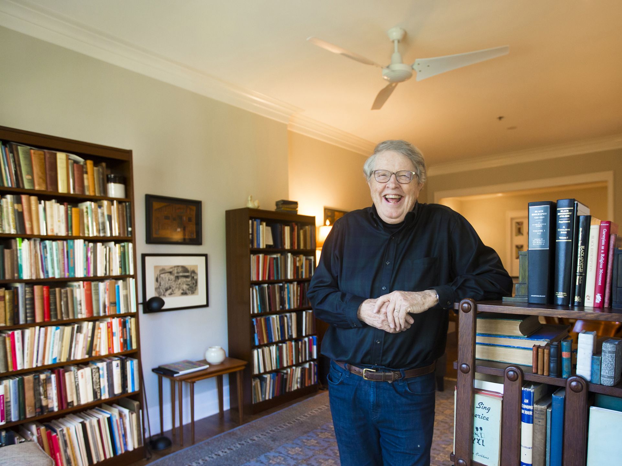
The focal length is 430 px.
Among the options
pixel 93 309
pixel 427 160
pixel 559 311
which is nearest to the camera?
pixel 559 311

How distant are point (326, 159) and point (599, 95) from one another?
10.0ft

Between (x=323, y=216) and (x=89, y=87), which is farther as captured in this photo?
(x=323, y=216)

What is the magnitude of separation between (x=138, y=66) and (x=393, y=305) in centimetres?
311

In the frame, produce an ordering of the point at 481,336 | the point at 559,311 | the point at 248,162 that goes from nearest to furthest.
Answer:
the point at 559,311
the point at 481,336
the point at 248,162

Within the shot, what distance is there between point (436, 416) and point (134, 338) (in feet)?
8.04

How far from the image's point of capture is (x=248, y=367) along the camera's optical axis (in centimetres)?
374

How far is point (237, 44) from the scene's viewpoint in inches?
126

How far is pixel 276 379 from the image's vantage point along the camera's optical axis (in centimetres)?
394

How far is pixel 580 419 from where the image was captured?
0.84 m

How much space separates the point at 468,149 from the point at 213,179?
3986 millimetres

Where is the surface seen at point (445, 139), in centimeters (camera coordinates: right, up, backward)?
(182, 126, -562)

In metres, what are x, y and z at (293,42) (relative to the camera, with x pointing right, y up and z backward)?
(-0.12, 1.40, -3.13)

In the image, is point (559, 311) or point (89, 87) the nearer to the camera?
point (559, 311)

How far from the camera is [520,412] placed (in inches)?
36.3

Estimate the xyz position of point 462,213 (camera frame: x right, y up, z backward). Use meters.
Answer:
(3.32, 0.44, -9.12)

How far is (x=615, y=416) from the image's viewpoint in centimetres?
81

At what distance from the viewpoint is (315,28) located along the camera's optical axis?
2933 mm

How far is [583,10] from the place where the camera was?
102 inches

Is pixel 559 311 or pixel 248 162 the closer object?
pixel 559 311

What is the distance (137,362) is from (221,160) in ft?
6.14

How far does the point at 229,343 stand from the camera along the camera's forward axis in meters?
3.98

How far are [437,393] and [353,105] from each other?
9.85 ft
